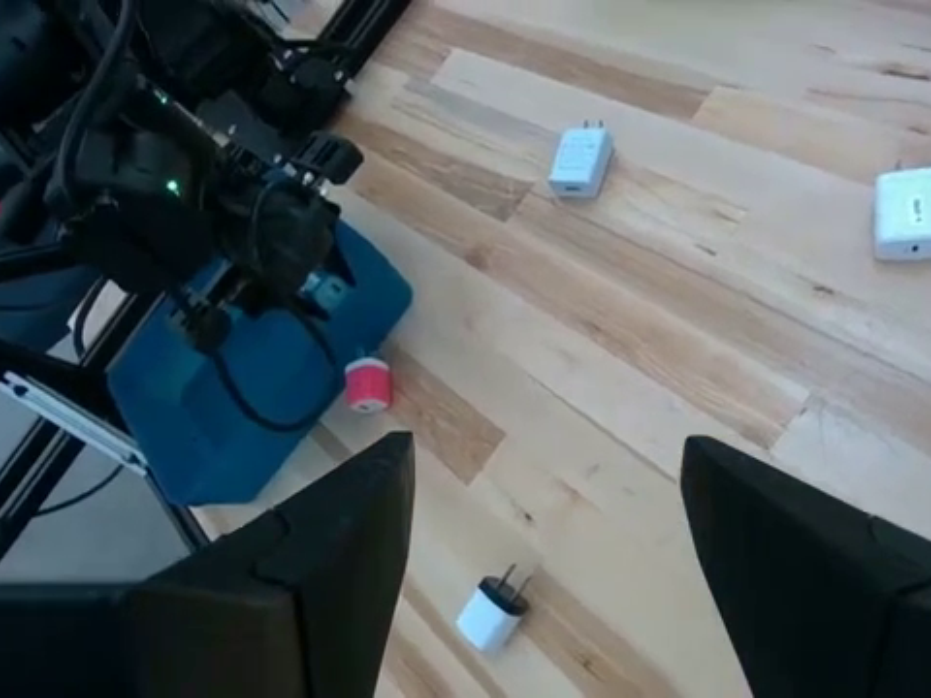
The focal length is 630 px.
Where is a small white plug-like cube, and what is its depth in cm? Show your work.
Location: (914, 192)
Opposite edges: (917, 169), (917, 258)
Size in pixels = 258 - 169 = 89 px
Real size ≈ 5.1 cm
Distance from the camera = focal length * real size / size in pixels = 630 * 5.1 / 89 = 36.1 cm
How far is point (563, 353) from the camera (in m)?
0.449
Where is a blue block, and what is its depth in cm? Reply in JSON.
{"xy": [183, 433], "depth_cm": 56.7}
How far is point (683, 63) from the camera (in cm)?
48.8
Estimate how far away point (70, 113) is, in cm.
33.1
